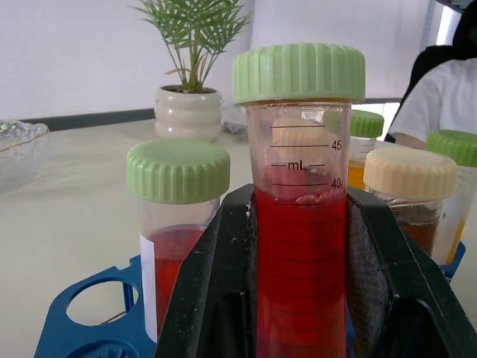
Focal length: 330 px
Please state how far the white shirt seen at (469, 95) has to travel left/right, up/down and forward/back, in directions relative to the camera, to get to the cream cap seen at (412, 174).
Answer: 46.0 centimeters to the left, 19.3 centimeters down, 69.4 centimeters back.
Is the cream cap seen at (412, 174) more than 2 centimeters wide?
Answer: Yes.
